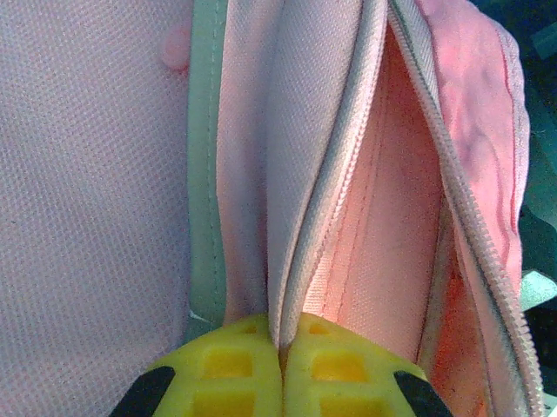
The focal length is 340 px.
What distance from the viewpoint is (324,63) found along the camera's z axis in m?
0.079

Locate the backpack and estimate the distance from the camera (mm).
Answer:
(104, 174), 105 mm

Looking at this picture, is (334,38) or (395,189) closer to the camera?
(334,38)

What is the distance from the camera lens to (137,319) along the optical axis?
3.99 inches

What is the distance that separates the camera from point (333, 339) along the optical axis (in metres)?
0.074

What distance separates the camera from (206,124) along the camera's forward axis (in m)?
0.097

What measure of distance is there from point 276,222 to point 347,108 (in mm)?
31

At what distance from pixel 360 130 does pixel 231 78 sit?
0.041 metres

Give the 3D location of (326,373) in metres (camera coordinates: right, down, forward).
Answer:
(0.010, 0.033, 0.068)

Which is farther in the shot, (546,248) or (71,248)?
(546,248)

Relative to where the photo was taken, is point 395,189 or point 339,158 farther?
point 395,189

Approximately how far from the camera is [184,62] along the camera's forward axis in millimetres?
107

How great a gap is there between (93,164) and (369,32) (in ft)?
0.287

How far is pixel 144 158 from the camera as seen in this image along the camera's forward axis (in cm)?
10.6

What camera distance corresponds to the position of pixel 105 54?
0.355 ft

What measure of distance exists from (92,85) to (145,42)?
2.2 cm

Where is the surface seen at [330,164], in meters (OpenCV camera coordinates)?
(0.012, -0.010, 0.077)

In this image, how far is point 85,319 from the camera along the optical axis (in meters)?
0.100
